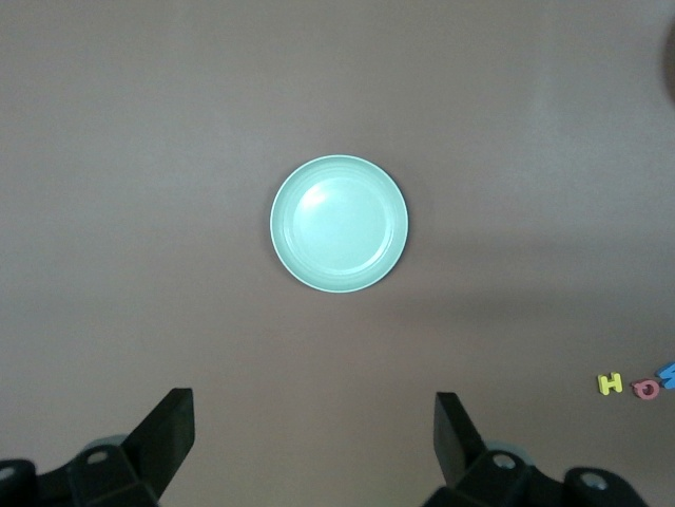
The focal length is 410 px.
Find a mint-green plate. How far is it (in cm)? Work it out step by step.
Location: (339, 221)
Endpoints: (270, 223), (407, 223)
Apparent size = 407 - 270 = 137 px
Real size ≈ 20.0 cm
Distance = focal length * real size / apparent size = 410 * 20.0 / 137 = 59.9 cm
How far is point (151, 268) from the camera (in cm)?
63.5
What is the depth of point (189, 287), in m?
0.638
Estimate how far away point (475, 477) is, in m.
0.099
